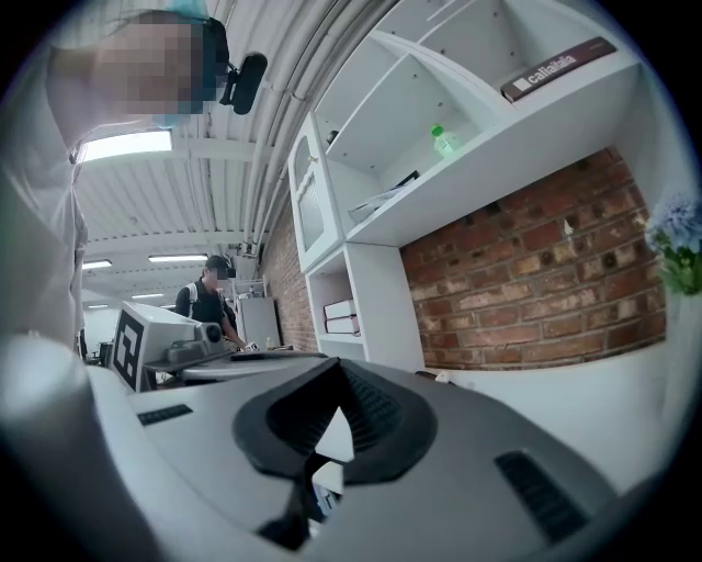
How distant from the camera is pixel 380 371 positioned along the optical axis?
9.2 cm

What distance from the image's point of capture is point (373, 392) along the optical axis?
77 millimetres

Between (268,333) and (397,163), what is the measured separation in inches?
100.99

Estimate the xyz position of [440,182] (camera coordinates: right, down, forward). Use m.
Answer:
(0.168, -0.164, 0.234)

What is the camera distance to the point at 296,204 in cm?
66.5

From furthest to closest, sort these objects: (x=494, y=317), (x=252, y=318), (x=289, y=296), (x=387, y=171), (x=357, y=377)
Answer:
(x=252, y=318) → (x=289, y=296) → (x=387, y=171) → (x=494, y=317) → (x=357, y=377)

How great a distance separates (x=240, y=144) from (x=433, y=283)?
83.78 inches

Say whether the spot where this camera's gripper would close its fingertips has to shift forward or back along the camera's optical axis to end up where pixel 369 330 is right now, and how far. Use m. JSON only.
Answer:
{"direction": "forward", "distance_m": 0.283}

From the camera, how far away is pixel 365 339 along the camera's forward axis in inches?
14.91

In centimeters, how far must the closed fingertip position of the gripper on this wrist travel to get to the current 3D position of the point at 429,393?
6.6

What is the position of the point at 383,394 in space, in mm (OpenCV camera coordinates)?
(21, 56, 70)

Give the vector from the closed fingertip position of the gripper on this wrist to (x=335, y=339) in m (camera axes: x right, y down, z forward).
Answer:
(-0.013, 0.136, 0.396)

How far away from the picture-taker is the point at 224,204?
212.9 cm

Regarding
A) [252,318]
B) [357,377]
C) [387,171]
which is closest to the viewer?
[357,377]

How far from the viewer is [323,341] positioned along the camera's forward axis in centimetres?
60.0

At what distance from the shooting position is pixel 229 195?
1995 millimetres

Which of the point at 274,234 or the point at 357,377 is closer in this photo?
the point at 357,377

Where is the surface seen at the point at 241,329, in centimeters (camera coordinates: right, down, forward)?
(-149.1, 75.7, 221.8)

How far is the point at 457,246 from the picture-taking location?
17.78 inches

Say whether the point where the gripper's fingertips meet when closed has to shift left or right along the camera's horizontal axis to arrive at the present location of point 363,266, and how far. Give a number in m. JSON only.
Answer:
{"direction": "right", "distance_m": 0.066}

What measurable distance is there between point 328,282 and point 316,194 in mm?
338

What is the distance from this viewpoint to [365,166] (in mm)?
549

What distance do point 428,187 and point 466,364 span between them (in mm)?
544

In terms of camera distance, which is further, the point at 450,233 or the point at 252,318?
the point at 252,318

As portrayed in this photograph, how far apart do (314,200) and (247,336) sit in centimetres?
233.5

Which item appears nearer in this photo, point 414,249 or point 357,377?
point 357,377

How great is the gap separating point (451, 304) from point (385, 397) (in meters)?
0.54
